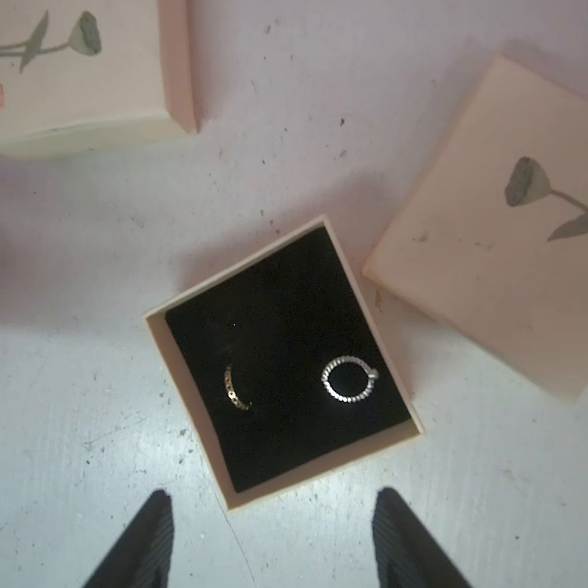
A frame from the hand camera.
Question: Which way should you move, and how far in each direction, so you point directly at the lotus-print lift-off lid box at (540,235) (inches)?
Answer: right: 3.9 in, up: 1.5 in

Question: How far should I advance the hand so its fingertips are level with the lotus-print lift-off lid box at (540,235) (inches)?
Answer: ~3.1 in

